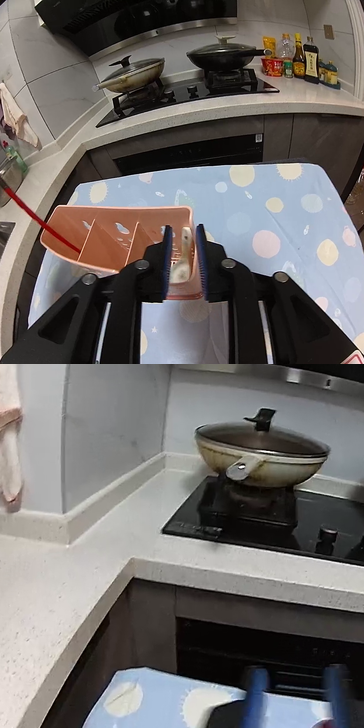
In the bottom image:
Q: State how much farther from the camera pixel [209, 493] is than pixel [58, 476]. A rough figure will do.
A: 189 millimetres
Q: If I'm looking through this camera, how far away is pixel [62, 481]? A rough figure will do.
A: 622 millimetres
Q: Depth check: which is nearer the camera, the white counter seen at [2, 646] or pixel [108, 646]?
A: the white counter seen at [2, 646]
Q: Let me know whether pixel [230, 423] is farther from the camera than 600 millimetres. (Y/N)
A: Y
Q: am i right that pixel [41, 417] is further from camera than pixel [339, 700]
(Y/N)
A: Y
